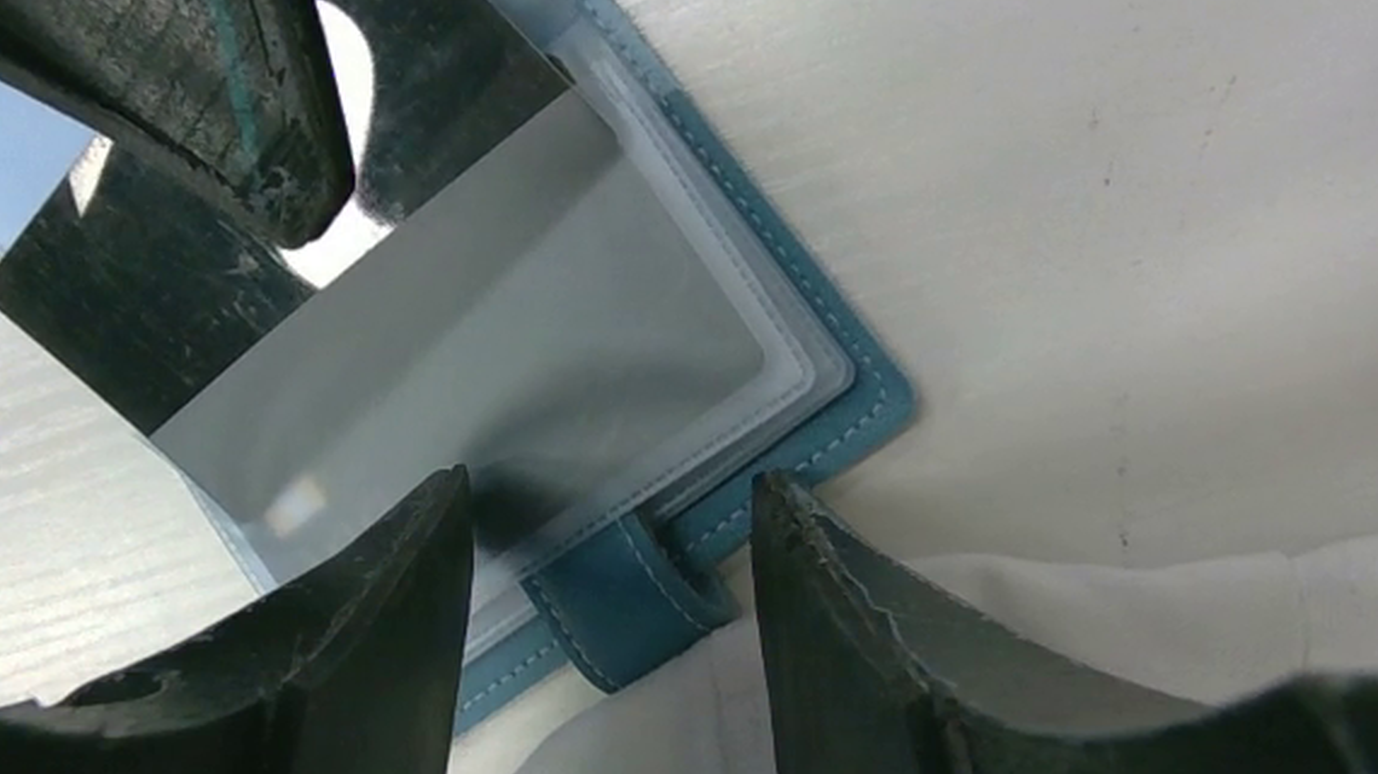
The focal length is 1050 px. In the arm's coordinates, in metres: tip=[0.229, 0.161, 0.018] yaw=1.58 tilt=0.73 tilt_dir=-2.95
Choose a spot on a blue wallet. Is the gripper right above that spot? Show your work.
Blue wallet: at (629, 598)
Spot straight below the gripper: (614, 481)
Error right in the picture ≈ 0.003 m
Error up in the picture ≈ -0.017 m
Picture right, in the arm's axes = (cos(yaw), sin(yaw)) = (cos(1.58), sin(1.58)) = (-0.009, 1.000)
Picture up, in the arm's axes = (-sin(yaw), cos(yaw)) = (-1.000, -0.009)
Move = error right × picture right + error up × picture up = 0.003 × (-0.009, 1.000) + (-0.017) × (-1.000, -0.009) = (0.017, 0.003) m
Target = tip + move = (0.229, 0.161) + (0.017, 0.003) = (0.246, 0.164) m
Distance to move = √(0.017² + 0.003²) = 0.017 m
Lined up (within 0.02 m)? 0.017 < 0.02, so yes
